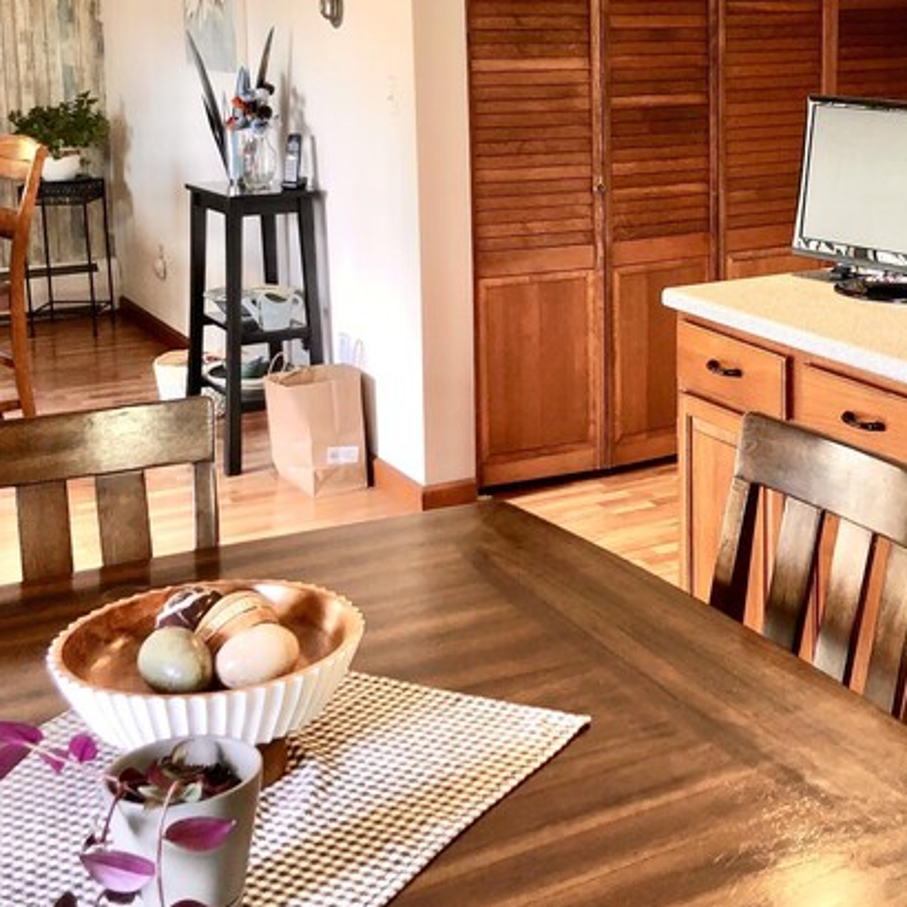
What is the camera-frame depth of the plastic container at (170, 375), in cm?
513.3
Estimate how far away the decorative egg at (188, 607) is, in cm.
131.7
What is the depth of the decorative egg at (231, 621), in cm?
128.3
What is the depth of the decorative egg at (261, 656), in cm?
122.6
